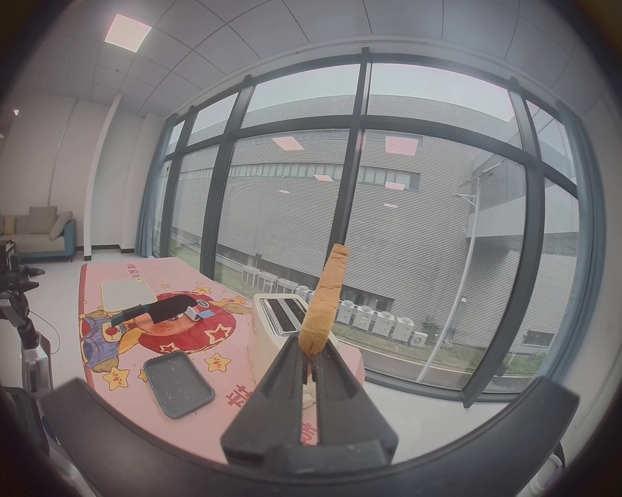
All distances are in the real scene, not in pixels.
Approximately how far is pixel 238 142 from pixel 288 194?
1059mm

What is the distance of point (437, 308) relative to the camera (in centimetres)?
96.0

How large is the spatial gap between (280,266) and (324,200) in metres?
0.684

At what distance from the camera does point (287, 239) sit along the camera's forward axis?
4.745ft

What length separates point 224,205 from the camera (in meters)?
1.799

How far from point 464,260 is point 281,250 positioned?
1415 mm

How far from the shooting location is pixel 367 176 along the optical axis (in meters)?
1.133

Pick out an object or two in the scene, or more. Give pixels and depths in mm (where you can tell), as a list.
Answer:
- bread (324,301)
- toaster (282,324): 300 mm

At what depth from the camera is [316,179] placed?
1.314 m

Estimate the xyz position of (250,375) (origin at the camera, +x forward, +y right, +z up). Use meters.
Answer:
(0.314, -0.137, -0.290)

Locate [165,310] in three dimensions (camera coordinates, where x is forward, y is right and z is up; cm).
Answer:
(39.0, -43.6, -18.7)

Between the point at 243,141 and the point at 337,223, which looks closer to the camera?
the point at 337,223

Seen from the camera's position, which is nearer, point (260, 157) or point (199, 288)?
point (199, 288)

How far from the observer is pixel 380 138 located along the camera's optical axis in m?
1.073

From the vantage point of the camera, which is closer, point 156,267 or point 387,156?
point 156,267

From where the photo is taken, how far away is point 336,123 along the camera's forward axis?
3.786ft

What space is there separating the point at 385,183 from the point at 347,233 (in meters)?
0.451

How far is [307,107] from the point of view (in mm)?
1301
